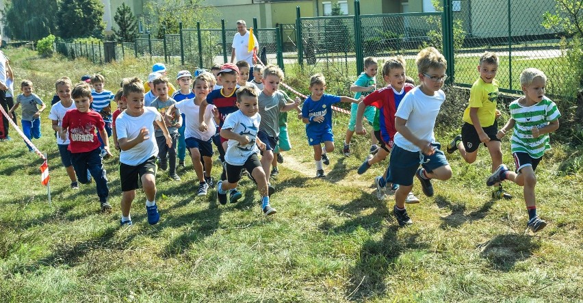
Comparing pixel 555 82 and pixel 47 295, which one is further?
pixel 555 82

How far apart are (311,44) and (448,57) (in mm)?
5723

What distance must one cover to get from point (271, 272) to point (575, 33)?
6.85 metres

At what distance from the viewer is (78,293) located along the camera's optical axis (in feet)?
15.9

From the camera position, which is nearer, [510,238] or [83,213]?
[510,238]

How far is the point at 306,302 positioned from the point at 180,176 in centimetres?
529

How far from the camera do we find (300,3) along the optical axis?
51.0 meters

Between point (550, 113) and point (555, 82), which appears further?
point (555, 82)

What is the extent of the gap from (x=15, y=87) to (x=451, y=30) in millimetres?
18497

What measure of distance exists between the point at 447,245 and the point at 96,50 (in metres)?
36.0

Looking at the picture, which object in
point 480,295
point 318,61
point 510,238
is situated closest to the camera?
point 480,295

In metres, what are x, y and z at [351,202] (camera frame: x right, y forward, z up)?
(0.71, 7.37, -0.60)

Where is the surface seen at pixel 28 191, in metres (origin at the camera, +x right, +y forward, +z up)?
(-3.94, 9.28, -0.59)

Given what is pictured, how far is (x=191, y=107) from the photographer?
857 centimetres

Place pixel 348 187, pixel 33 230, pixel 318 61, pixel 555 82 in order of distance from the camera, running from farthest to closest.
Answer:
1. pixel 318 61
2. pixel 555 82
3. pixel 348 187
4. pixel 33 230

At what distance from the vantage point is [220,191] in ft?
24.3

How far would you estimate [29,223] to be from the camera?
7230mm

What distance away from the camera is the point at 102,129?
7.77m

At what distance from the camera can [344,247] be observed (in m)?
5.67

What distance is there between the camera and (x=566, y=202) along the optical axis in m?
6.76

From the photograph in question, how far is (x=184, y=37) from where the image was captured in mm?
25312

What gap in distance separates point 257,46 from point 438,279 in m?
11.3

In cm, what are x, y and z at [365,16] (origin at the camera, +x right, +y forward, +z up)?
(161, 1356, 296)
